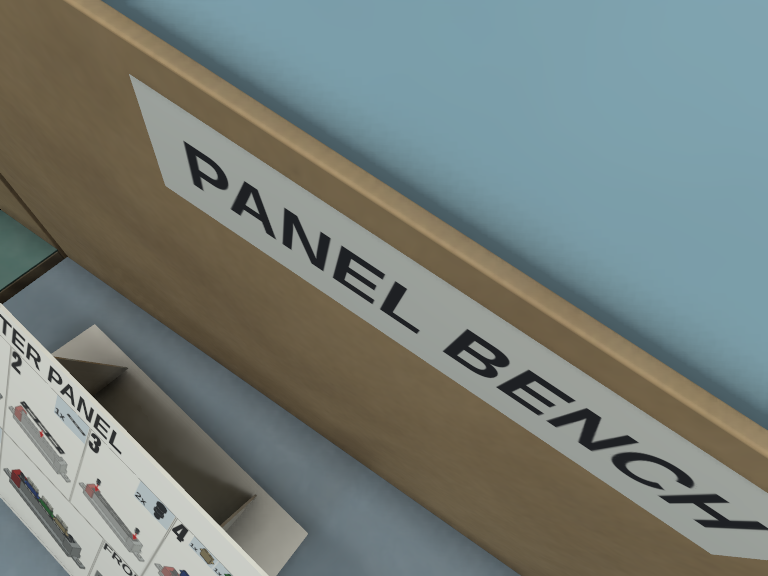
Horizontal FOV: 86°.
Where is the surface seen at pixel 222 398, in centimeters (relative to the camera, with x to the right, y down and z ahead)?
(-23.2, 15.9, 58.6)

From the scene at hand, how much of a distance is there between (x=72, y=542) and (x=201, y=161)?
1.478 feet

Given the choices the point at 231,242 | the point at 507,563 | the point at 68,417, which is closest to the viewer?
the point at 231,242

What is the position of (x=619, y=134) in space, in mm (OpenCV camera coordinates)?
(71, -46, 123)

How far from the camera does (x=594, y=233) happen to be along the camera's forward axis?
151mm

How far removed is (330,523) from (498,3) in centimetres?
59.4

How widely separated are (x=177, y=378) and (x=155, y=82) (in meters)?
0.491

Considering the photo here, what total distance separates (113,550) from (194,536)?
144mm

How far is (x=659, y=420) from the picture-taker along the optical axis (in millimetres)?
177

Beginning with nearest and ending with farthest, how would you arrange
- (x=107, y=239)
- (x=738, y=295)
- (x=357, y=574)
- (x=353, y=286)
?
(x=738, y=295)
(x=353, y=286)
(x=107, y=239)
(x=357, y=574)

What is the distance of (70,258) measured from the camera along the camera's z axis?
626 millimetres

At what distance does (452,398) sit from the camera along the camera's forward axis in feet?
0.887

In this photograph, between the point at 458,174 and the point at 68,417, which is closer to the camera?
the point at 458,174

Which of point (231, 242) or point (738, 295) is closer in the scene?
point (738, 295)

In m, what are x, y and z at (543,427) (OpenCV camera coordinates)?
(0.091, 0.080, 0.234)

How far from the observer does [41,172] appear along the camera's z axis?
0.385 m

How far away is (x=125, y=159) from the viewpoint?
0.268 meters

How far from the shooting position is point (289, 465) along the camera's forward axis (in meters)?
0.567

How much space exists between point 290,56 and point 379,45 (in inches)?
1.73

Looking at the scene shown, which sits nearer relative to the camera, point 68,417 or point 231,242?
point 231,242

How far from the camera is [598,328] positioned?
0.167 m

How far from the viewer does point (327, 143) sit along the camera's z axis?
0.190 m

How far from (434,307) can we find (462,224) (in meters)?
0.045
